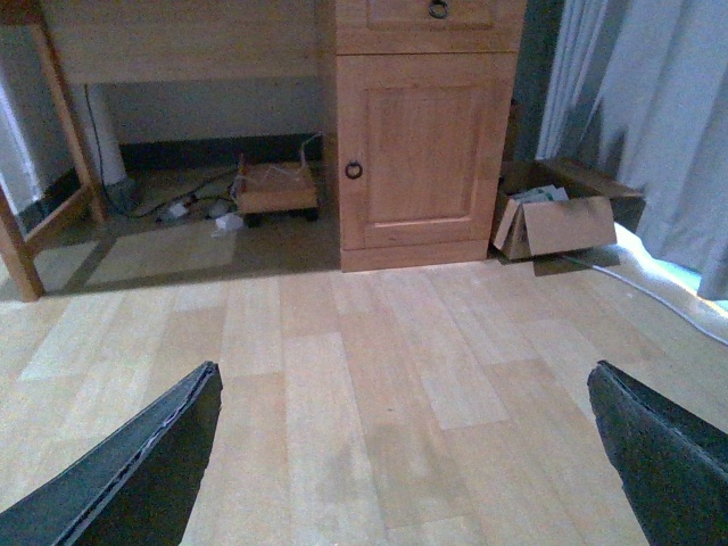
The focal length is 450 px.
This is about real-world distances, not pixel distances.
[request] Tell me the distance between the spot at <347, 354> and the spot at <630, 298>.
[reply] 688 mm
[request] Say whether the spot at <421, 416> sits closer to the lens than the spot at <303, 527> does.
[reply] Nope
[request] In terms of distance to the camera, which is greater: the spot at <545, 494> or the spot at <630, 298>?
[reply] The spot at <630, 298>
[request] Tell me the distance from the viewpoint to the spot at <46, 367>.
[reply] 907 mm
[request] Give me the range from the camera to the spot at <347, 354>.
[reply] 932 mm
